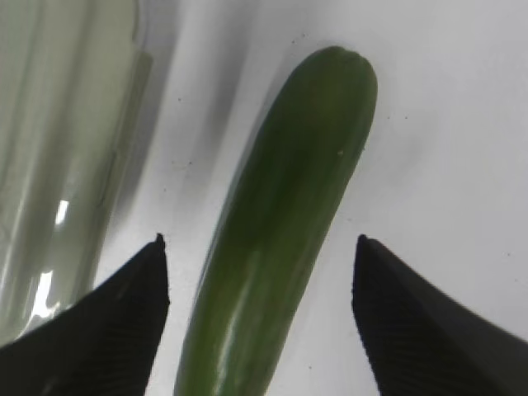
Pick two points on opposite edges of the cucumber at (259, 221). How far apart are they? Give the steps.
True span ~ 4.2 cm
Endpoints: (224, 207), (321, 246)
Apparent span = sqrt((321 - 224)**2 + (246 - 207)**2) = 105 px
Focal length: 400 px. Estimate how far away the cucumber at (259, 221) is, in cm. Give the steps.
Distance from the camera = focal length * true span / apparent span = 400 * 4.2 / 105 = 16.0 cm
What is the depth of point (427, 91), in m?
0.189
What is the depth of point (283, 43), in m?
0.178
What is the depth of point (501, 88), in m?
0.193
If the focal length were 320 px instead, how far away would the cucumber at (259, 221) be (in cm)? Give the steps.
Distance from the camera = focal length * true span / apparent span = 320 * 4.2 / 105 = 12.8 cm
